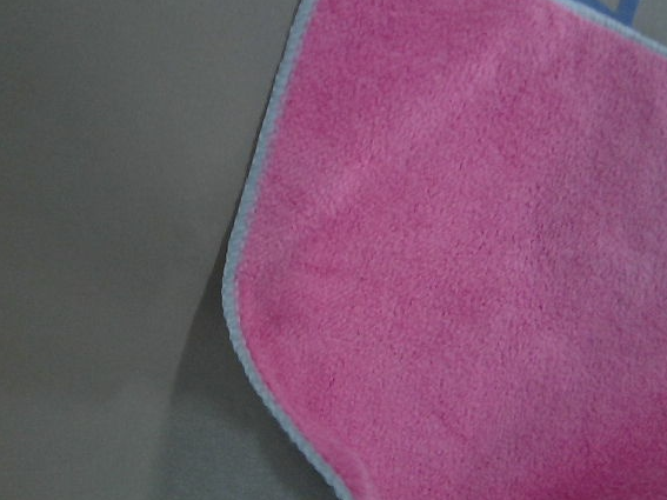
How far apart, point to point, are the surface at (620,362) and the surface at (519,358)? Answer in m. It's about 0.057 meters.
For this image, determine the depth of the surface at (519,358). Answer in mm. Roughly 228 millimeters.
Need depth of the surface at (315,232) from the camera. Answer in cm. 19.2 centimeters.
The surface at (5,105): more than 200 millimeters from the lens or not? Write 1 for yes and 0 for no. 0
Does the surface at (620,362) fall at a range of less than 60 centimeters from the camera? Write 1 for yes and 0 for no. 1
